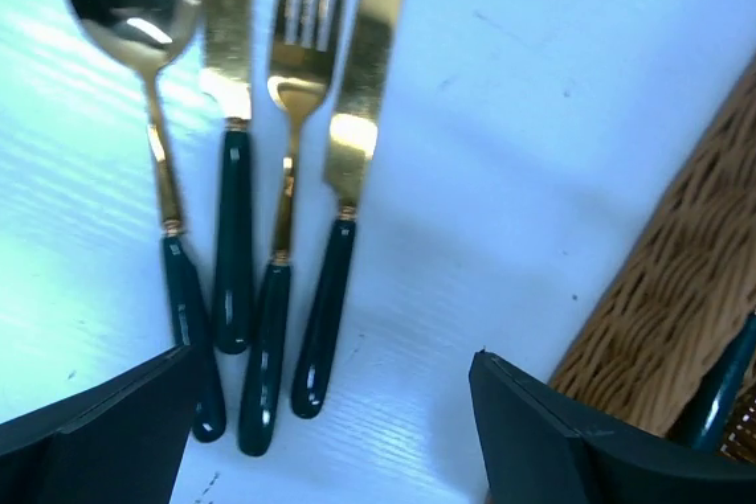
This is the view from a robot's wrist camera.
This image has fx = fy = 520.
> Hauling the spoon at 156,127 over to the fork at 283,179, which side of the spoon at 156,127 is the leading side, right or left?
right
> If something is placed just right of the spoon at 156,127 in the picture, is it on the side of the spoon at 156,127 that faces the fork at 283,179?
yes
